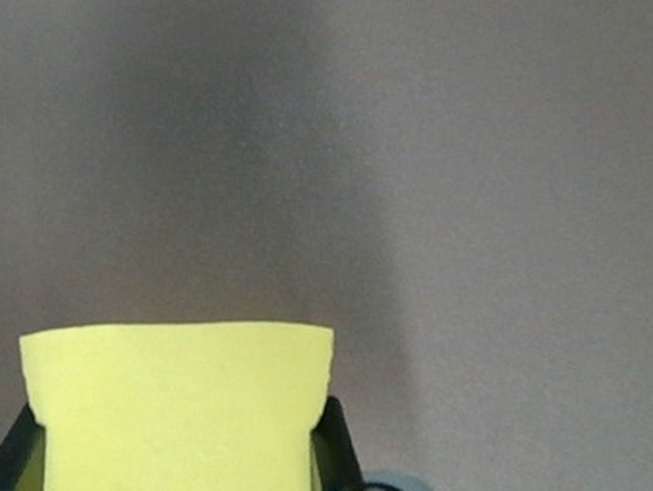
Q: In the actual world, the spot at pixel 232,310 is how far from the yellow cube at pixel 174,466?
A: 2.8 in
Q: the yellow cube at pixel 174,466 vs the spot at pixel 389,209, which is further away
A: The spot at pixel 389,209
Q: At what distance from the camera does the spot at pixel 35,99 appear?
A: 8.4 in
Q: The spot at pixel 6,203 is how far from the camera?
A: 8.2 in
